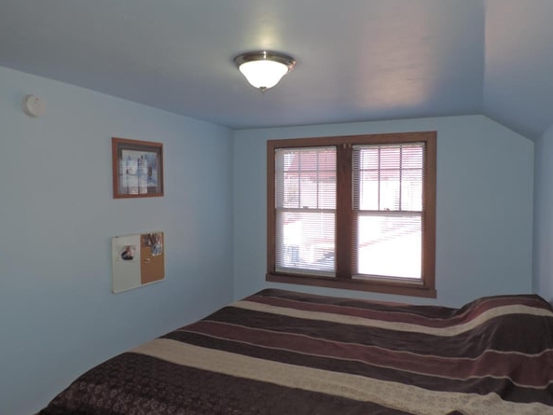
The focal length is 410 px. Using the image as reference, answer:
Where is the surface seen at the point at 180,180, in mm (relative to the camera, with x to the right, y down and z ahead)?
(-954, -268, 4031)

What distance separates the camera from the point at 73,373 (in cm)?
296

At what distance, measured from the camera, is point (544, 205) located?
3.09 meters

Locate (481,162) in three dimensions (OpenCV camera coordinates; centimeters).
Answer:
(193, -42, 384)

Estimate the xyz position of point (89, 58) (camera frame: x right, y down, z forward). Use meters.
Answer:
(-1.05, -0.83, 2.26)

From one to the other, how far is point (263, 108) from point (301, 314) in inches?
71.8

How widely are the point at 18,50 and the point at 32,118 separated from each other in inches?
23.5

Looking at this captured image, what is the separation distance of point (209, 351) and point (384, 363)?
3.04 feet

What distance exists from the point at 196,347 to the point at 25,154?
1.66 metres

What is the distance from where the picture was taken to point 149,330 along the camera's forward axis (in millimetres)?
3682

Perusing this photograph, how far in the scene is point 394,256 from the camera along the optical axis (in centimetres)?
422

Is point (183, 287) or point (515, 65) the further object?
point (183, 287)

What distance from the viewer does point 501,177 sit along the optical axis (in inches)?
149

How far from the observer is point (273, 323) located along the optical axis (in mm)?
2694

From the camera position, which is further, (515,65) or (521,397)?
(515,65)

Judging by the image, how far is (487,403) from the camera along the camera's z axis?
1.61 metres

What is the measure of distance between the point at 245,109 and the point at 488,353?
2656mm

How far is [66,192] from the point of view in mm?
2884

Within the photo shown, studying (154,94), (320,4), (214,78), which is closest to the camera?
(320,4)

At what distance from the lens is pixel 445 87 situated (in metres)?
2.80

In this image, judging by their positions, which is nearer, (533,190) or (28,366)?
(28,366)

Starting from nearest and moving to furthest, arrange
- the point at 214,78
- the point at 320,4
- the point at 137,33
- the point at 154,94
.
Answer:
1. the point at 320,4
2. the point at 137,33
3. the point at 214,78
4. the point at 154,94

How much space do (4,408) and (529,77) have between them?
3537 millimetres
